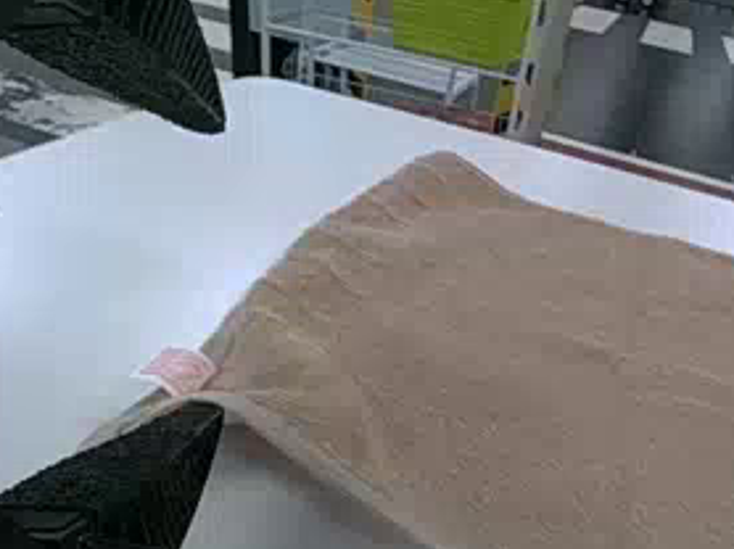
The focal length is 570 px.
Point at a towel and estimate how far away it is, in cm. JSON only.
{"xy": [619, 407], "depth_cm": 28.1}
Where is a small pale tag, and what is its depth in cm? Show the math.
Location: (180, 368)
Opposite edges: (162, 387), (198, 352)
Span in the image = √((198 - 162)² + (387 - 352)²) = 50 px
Real span ≈ 2.2 cm
Distance = focal length · real span / span in the image = 570 · 2.2 / 50 = 25.1 cm
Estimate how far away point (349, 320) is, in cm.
30.6
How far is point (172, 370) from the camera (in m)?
0.26
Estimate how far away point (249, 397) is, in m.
0.24
